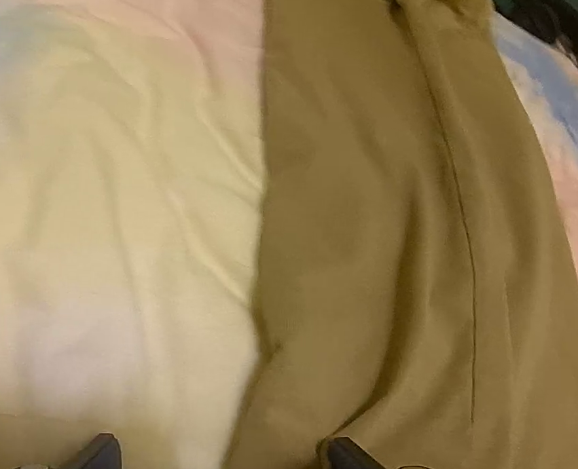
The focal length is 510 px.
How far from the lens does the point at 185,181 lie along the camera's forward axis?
220 millimetres

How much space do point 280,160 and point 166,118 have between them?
0.060 meters

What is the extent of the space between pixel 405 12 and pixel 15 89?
1.110ft

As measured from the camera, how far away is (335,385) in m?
0.183

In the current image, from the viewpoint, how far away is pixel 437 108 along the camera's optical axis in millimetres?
333

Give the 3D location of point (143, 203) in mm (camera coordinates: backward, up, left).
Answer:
(-202, 14, 59)

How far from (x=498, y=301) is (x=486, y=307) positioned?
11 millimetres

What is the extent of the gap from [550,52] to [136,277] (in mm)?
681

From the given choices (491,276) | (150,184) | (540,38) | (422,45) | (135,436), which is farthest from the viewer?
(540,38)

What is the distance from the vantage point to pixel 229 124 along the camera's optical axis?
256mm

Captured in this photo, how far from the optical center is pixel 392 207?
25.6 cm

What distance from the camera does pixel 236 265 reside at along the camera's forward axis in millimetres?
203

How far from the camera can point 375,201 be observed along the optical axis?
25.2cm

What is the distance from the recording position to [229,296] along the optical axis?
0.630 ft

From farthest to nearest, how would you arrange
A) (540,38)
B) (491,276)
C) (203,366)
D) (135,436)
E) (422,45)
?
(540,38)
(422,45)
(491,276)
(203,366)
(135,436)

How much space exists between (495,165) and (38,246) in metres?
0.289

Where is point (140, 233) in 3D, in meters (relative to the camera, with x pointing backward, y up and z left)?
(-0.192, 0.001, 0.058)

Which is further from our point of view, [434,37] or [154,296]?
[434,37]

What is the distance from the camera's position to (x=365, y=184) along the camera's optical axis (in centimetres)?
25.8

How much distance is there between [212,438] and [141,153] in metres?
0.129

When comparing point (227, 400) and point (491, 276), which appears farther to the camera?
point (491, 276)

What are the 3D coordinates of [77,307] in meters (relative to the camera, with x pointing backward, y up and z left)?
(-0.162, -0.024, 0.072)

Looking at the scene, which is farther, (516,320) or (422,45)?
(422,45)
